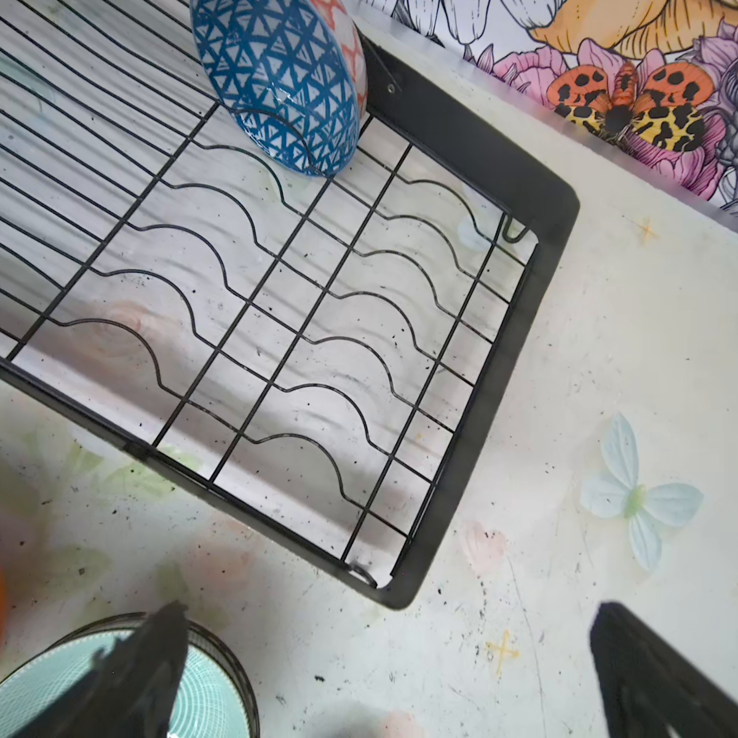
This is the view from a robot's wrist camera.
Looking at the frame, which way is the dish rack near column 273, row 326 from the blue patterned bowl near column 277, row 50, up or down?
down
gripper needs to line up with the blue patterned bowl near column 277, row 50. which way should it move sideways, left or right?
left
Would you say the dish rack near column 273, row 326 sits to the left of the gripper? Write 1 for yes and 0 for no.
1
